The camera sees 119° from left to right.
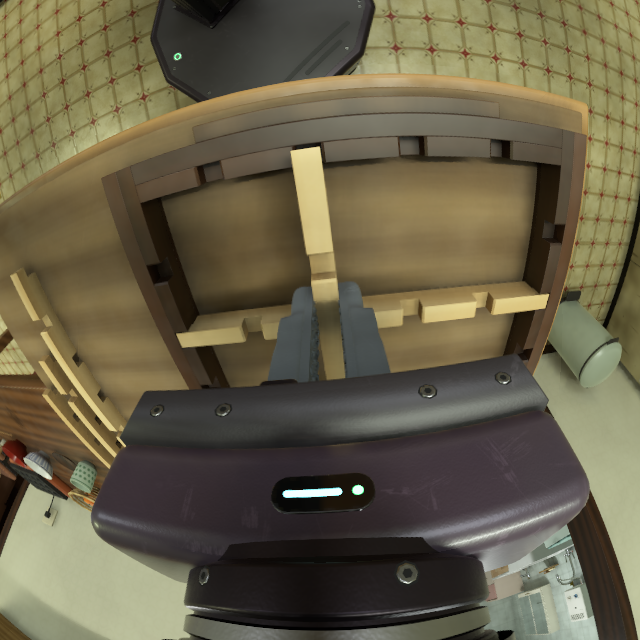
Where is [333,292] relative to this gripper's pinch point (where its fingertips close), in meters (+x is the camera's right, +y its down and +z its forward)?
(0.002, -0.003, -0.018)

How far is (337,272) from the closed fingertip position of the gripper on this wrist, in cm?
3.6

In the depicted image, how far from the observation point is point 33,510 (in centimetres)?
78.1

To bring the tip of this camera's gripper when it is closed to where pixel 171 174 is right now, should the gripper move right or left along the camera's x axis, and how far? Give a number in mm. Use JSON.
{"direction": "left", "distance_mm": 80}

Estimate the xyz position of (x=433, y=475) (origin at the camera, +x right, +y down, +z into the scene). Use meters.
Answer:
(0.021, 0.029, 0.050)

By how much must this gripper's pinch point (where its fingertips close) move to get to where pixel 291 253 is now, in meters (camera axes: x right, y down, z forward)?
(-0.022, -0.030, 0.022)

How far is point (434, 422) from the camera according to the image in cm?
6.1

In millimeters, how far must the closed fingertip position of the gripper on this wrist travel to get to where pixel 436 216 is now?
85

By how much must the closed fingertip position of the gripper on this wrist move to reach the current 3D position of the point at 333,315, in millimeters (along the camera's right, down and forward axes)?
(2, 8, -12)

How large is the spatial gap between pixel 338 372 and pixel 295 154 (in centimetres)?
11.5

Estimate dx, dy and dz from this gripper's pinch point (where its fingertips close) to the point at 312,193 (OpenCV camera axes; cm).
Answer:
(-0.7, -4.2, -4.3)

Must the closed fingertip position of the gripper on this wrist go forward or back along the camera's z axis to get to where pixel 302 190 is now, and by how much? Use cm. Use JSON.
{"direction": "back", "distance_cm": 4.3}

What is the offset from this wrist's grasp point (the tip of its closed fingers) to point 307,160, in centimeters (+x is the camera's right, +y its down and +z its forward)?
(-0.9, -5.4, -5.0)

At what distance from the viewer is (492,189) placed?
0.519ft

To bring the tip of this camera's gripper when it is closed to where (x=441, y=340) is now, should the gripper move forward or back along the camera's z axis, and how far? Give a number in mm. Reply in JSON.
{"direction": "forward", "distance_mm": 61}

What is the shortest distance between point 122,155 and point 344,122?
0.134 meters

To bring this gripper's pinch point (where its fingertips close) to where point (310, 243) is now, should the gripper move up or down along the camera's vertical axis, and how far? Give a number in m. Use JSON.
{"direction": "up", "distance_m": 0.023}

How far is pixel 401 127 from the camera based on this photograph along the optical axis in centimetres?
12.2

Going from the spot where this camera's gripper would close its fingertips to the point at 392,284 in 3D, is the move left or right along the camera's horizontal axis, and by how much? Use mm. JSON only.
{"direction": "right", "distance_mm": 43}
